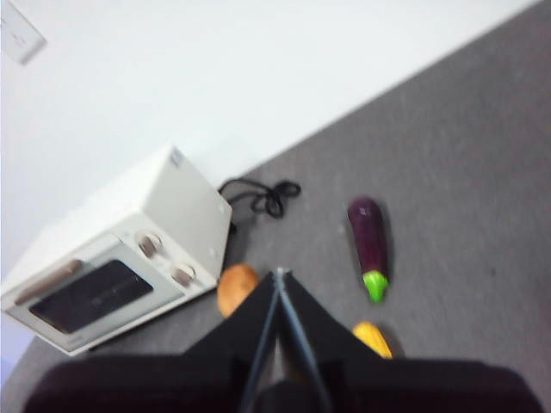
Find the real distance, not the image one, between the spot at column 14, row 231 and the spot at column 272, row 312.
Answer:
~45.3 inches
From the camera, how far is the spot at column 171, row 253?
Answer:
~22.6 inches
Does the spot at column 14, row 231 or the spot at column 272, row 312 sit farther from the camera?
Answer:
the spot at column 14, row 231
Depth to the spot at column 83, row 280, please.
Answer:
~24.2 inches
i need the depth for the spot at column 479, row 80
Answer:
~25.8 inches
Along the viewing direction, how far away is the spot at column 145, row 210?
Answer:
~21.3 inches
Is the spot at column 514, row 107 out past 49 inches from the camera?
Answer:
nope
